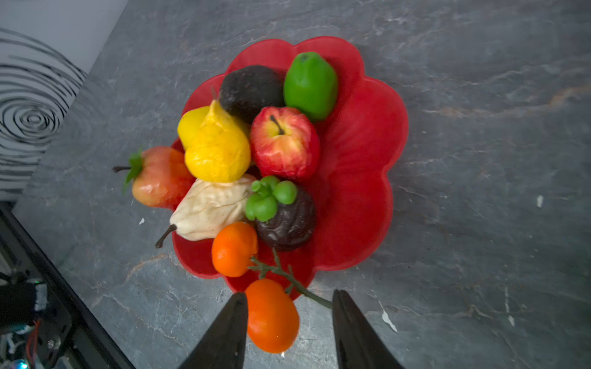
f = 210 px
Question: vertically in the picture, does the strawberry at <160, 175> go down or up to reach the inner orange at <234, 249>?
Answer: Down

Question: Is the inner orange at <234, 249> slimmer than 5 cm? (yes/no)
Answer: Yes

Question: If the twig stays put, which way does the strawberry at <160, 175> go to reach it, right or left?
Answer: Right

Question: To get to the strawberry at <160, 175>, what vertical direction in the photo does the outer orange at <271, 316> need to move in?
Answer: Up

